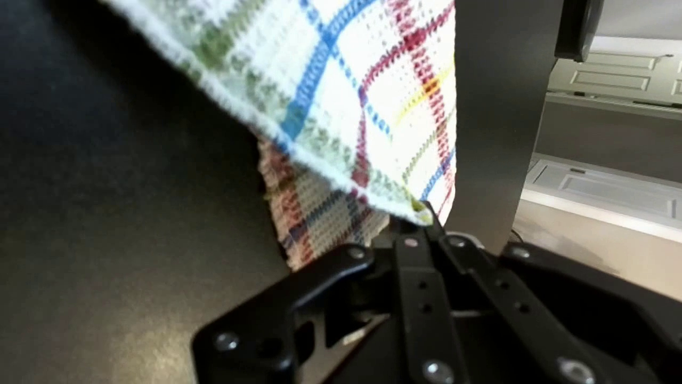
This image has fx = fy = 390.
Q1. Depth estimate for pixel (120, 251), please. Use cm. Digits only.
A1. 12

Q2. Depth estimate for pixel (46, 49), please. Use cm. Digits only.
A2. 10

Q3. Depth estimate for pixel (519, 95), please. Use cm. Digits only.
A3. 45

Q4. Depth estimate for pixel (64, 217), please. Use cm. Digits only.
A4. 11

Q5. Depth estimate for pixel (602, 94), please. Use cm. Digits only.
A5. 329

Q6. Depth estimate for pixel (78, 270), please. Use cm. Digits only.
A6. 12

